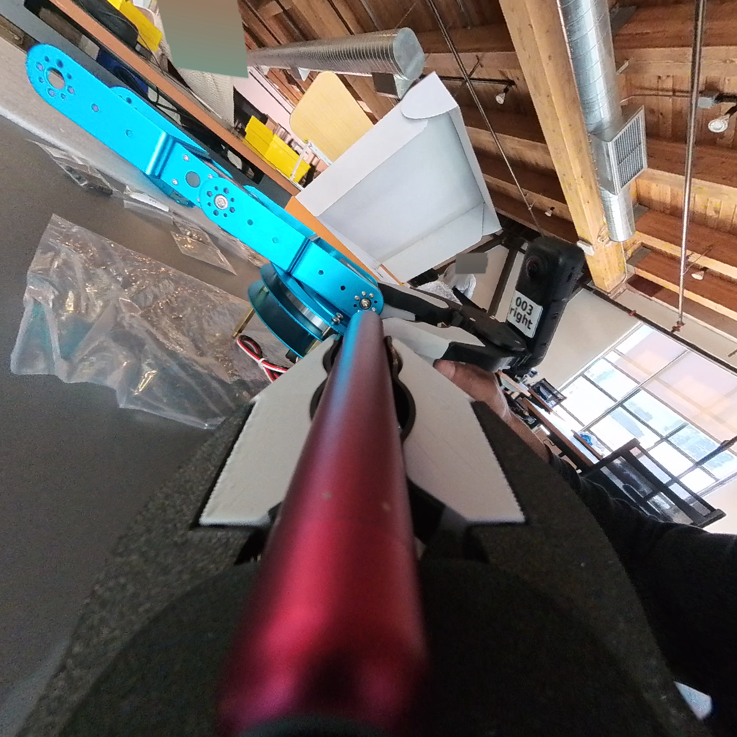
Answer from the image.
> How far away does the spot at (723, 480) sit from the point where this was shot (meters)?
Looks like 4.188 m.
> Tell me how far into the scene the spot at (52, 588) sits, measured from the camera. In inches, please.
Roughly 3.5 in.
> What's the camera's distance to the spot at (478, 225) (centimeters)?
Estimated at 70.9 cm.
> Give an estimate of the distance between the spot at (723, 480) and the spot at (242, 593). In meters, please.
6.532 m or so.
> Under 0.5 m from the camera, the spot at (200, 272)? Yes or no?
yes
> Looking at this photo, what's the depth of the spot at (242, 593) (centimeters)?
4.8 cm or so.
